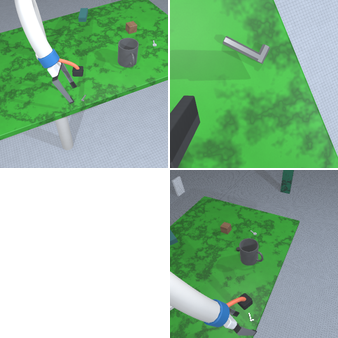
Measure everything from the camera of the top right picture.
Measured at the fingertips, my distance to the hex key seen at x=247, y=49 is 2 inches.
